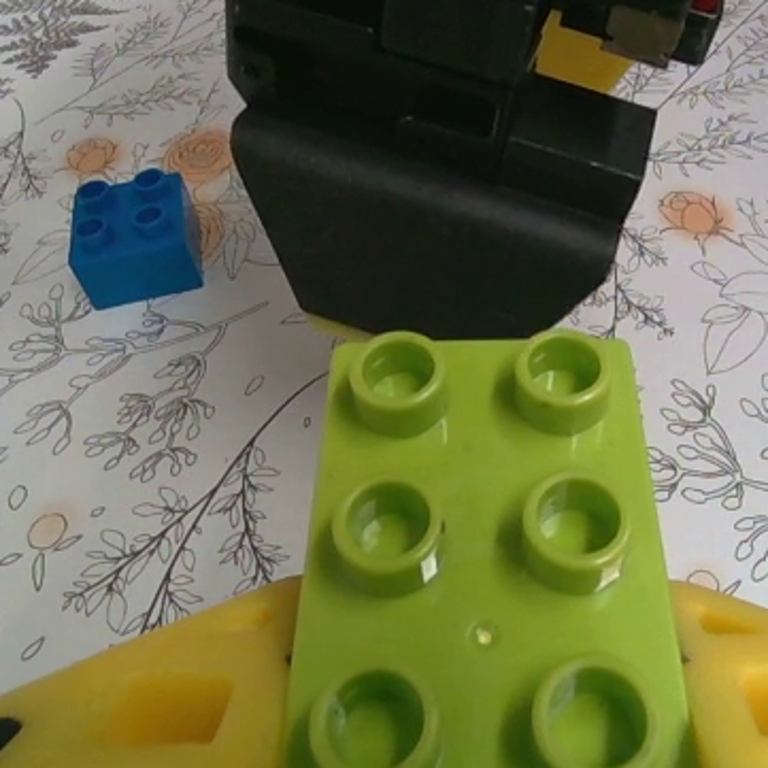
[request] Suppose a light puff of air blows the blue brick @ column 135, row 232 slightly toward the camera's right. Do the blue brick @ column 135, row 232 and the green block @ column 490, row 658 end up further apart or closer together?
[reply] closer together
[request] Is the claim 'the green block @ column 490, row 658 is nearer the camera than the blue brick @ column 135, row 232' true?
[reply] yes
[request] Sorting the green block @ column 490, row 658 and the blue brick @ column 135, row 232 by pixel x in descending order, which comes first, the blue brick @ column 135, row 232 or the green block @ column 490, row 658?
[reply] the green block
